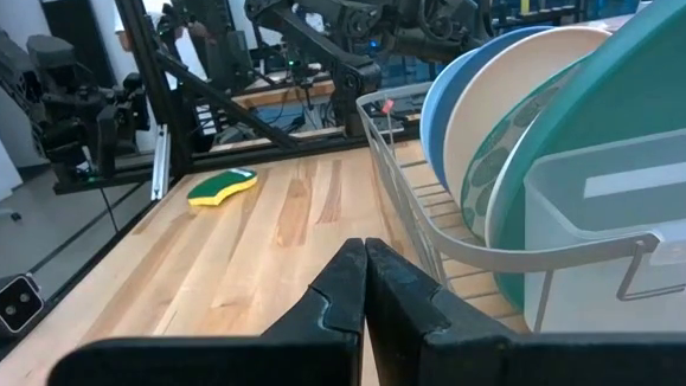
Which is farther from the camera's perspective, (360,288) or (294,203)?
(294,203)

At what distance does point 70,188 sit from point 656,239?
93.7 centimetres

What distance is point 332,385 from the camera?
36mm

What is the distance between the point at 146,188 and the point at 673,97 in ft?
2.61

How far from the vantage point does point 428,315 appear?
6.4 centimetres

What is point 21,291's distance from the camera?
1.255 ft

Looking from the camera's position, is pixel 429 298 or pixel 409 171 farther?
pixel 409 171

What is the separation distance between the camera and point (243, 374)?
35 mm

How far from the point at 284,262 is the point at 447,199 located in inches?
8.63

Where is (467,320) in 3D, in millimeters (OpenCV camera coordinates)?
(20, 21, 62)

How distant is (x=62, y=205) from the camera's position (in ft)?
11.21

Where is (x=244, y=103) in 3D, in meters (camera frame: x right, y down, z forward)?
(-0.553, -0.503, 2.162)

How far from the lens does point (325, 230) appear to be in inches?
18.89

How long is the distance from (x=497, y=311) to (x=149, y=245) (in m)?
0.44

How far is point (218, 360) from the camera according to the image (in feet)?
0.11

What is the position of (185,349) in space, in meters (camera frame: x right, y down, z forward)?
(-0.014, 0.014, 0.035)

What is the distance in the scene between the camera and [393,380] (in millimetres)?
75

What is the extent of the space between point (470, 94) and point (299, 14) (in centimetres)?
52.9

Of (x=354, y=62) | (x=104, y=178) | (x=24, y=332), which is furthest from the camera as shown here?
(x=104, y=178)

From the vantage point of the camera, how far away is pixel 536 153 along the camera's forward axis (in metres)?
0.17

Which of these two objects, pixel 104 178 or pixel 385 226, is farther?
pixel 104 178

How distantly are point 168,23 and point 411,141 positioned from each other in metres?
0.53

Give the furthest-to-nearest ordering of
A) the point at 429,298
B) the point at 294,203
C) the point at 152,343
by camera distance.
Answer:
the point at 294,203 > the point at 429,298 > the point at 152,343
